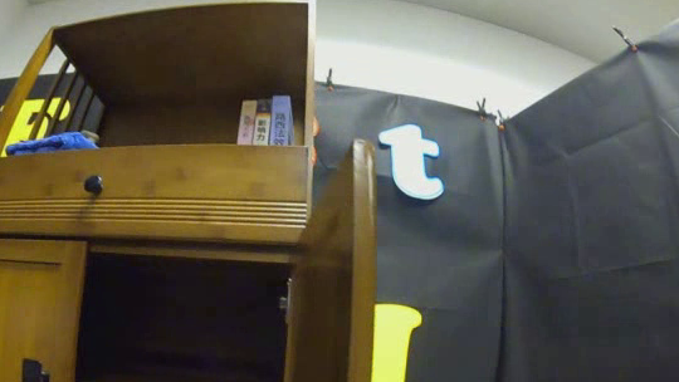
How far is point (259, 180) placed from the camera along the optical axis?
502 millimetres

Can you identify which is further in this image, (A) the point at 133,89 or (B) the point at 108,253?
(A) the point at 133,89

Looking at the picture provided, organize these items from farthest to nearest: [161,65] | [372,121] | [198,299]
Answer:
[372,121] > [161,65] > [198,299]

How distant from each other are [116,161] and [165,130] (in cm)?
49.2

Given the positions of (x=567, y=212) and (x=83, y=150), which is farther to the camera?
(x=567, y=212)

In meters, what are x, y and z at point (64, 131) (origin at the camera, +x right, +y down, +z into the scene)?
(-0.648, -0.200, 0.811)

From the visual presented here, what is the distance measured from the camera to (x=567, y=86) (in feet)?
3.489

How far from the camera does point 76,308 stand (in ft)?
1.322

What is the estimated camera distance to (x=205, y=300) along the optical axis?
708 mm

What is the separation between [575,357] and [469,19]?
79.84 inches

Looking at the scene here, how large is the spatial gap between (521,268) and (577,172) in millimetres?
343

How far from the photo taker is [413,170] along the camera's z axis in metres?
1.182

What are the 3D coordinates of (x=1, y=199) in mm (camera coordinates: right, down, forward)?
(-497, -15, 451)

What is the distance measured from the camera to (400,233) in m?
1.109

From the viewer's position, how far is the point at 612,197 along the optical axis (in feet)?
2.656

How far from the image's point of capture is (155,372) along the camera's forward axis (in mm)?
611

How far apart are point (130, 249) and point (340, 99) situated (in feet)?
3.260

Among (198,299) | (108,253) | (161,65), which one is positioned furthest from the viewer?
(161,65)

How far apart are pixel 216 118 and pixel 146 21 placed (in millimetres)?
344

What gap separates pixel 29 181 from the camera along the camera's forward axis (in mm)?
470

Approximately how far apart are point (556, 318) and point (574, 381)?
187mm

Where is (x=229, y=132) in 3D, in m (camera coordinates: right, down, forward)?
(-0.263, -0.170, 0.960)

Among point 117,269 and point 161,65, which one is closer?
point 117,269
